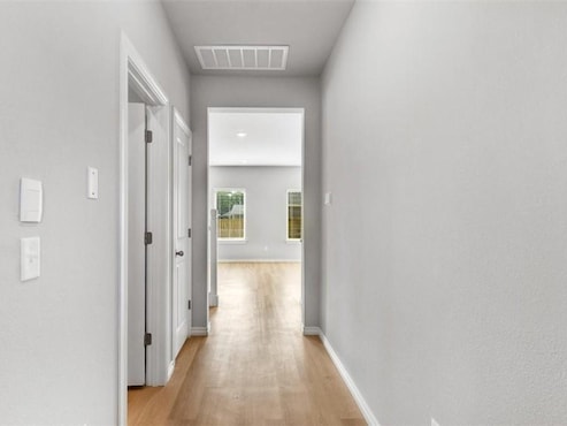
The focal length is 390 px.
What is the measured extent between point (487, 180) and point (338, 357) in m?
2.23

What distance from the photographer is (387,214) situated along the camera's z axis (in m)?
1.97

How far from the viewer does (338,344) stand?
9.90 feet

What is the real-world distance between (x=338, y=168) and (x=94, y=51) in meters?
2.01

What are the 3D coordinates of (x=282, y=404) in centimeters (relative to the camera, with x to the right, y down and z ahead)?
(-1, 120, 241)

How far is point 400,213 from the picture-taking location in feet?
5.89

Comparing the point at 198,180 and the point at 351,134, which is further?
the point at 198,180

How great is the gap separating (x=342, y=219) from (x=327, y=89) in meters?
1.32

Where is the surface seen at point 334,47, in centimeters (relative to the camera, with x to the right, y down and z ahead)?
(41, -136, 321)

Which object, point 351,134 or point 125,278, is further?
point 351,134

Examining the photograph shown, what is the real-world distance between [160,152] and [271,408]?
1.85 metres

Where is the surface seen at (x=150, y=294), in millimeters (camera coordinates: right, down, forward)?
(-937, 568, 2664)

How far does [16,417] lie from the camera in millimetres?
978

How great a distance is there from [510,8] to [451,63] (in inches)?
12.6

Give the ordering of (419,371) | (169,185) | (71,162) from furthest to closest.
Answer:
(169,185)
(419,371)
(71,162)

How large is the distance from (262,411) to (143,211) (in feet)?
5.01

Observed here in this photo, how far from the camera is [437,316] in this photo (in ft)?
4.72

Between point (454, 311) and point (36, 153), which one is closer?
point (36, 153)

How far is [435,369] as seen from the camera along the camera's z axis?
1.46 meters

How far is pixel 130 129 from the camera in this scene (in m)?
2.65

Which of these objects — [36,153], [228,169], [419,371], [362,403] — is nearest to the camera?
[36,153]

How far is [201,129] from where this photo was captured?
3.83m

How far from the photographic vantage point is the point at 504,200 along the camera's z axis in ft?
3.43
